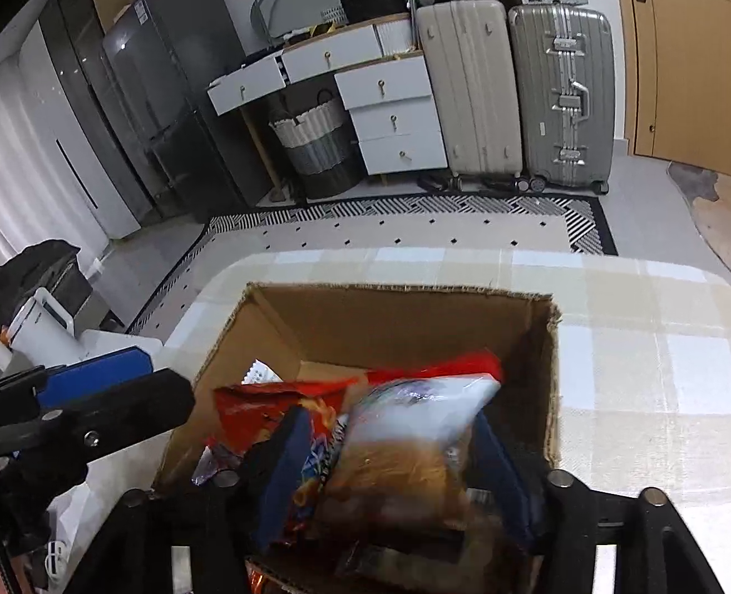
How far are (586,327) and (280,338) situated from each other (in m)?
0.261

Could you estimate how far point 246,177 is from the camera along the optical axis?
6.098ft

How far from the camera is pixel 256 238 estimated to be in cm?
167.1

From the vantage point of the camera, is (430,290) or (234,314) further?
(234,314)

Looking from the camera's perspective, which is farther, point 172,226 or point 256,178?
point 172,226

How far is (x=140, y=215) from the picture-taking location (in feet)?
8.129

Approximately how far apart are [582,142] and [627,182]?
42.1cm

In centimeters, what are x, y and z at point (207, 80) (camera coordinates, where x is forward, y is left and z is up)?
(147.3, 89.8, 121.8)

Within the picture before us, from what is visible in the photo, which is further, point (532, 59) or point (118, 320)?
point (118, 320)

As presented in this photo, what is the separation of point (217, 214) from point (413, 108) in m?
1.457

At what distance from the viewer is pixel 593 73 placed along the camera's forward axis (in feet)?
2.722

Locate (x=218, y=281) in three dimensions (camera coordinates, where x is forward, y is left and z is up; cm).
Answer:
(47.6, 21.8, 2.6)

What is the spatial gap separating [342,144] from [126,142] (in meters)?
1.693

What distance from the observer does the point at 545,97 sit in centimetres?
99.2

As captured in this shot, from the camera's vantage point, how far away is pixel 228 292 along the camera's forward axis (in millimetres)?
444

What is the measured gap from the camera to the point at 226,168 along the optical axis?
68.81 inches

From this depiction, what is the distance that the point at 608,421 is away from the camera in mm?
193

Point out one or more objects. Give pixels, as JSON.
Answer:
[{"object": "white noodle-snack bag", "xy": [416, 432]}]
